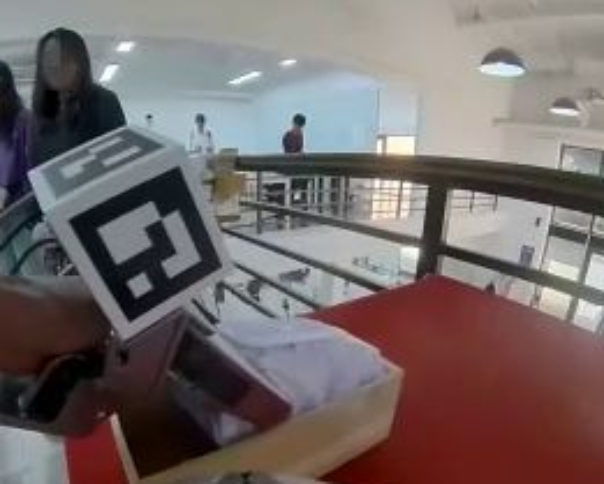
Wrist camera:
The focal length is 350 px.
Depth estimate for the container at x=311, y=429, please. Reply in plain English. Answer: From the viewpoint of this photo, the container at x=311, y=429 is 0.228 m away.
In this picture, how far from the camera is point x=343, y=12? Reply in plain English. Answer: Point x=343, y=12 sits 4.337 m from the camera.
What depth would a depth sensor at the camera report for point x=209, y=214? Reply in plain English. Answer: The camera is separated from point x=209, y=214 by 0.152 m.
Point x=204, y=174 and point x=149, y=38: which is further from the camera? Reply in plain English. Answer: Depth comparison of point x=204, y=174 and point x=149, y=38: the farther is point x=149, y=38.
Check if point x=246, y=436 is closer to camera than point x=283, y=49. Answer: Yes
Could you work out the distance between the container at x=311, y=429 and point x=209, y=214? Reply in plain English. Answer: The direct distance between the container at x=311, y=429 and point x=209, y=214 works out to 0.173 m.
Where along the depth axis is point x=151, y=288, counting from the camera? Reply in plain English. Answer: Point x=151, y=288 has a depth from the camera of 0.138 m.
